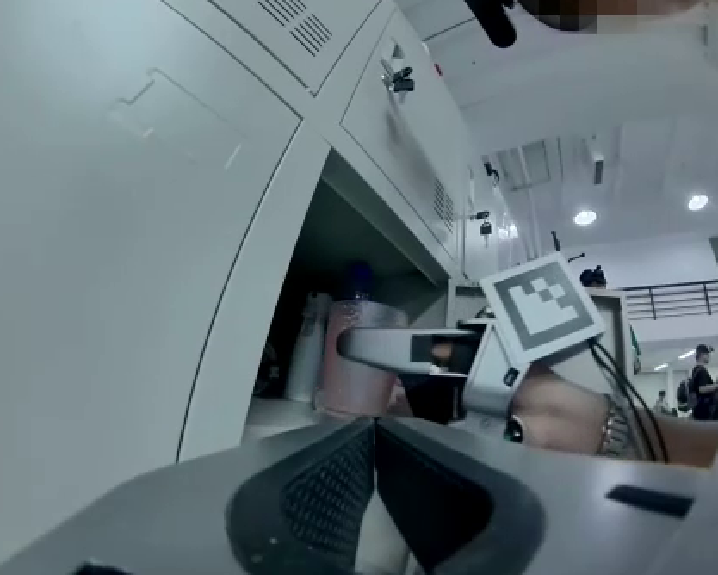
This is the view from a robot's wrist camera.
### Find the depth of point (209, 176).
4.4 inches

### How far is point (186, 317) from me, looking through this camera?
4.0 inches

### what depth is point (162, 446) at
3.3 inches

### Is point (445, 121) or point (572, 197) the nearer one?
point (445, 121)

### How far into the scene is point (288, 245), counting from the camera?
5.8 inches

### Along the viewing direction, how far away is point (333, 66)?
7.6 inches

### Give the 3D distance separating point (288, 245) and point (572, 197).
246.3 inches

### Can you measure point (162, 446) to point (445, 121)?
22.2 inches

